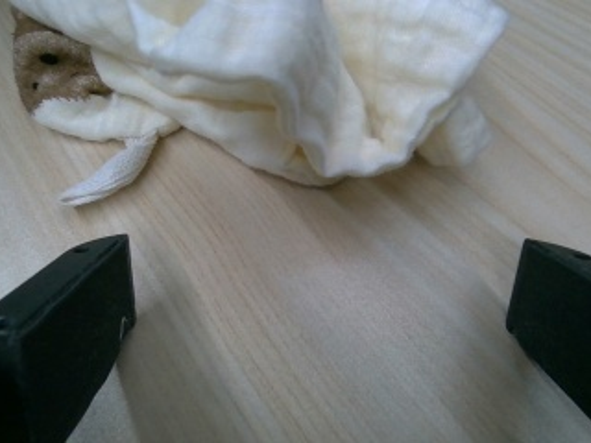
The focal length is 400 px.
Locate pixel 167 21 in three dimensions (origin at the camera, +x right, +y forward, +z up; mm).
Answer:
(-30, 92, 47)

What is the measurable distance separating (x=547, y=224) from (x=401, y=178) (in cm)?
4.1

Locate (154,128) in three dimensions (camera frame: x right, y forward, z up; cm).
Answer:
(-4.4, 12.3, 2.9)

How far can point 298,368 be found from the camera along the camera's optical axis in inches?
3.70

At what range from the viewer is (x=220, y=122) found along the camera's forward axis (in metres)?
0.115

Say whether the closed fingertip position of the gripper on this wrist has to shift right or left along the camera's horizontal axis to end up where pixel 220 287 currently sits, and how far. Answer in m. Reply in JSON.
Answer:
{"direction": "left", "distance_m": 0.024}

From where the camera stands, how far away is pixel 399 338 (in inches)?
3.85

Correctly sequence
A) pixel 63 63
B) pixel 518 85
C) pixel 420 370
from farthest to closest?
1. pixel 518 85
2. pixel 63 63
3. pixel 420 370

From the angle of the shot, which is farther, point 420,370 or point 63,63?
point 63,63

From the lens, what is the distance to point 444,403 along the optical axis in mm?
91

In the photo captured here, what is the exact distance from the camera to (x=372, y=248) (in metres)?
0.109

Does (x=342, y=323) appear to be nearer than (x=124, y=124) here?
Yes

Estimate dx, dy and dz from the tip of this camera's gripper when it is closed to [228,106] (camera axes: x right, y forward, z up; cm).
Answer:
(-2.4, 0.1, 3.9)

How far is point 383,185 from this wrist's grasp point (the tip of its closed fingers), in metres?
0.028

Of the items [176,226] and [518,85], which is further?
[518,85]

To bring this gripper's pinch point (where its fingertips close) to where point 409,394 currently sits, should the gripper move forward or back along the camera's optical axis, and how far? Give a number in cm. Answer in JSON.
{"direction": "back", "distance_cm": 2.1}

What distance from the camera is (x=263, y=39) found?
0.237ft

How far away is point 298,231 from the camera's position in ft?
0.362

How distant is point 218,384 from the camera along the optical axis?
0.301 feet

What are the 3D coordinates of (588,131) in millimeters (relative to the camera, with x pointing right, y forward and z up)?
(92, 129, 28)

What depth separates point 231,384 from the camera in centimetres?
9.2

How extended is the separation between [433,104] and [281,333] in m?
0.064

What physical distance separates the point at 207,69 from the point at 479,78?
10.7 centimetres

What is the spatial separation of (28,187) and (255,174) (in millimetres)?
67

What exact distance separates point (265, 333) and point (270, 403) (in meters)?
0.016

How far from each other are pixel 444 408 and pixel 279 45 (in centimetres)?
8.5

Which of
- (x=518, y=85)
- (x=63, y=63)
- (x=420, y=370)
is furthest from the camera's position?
(x=518, y=85)
